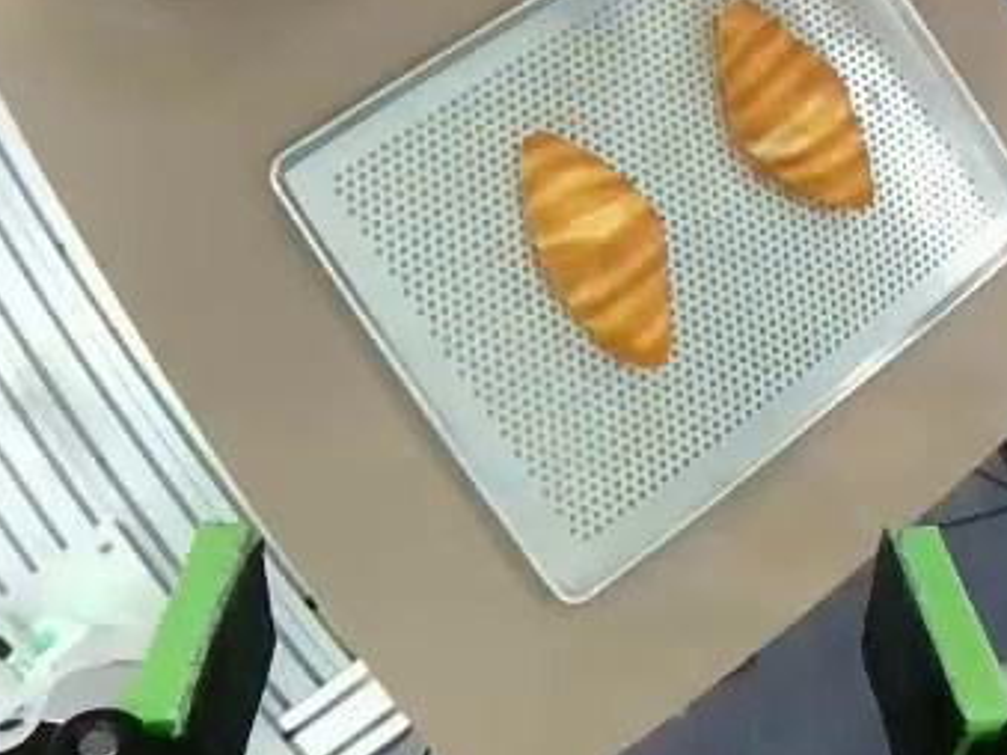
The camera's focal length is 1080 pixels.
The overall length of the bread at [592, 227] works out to 0.13 m.
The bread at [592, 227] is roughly 0.07 m across.
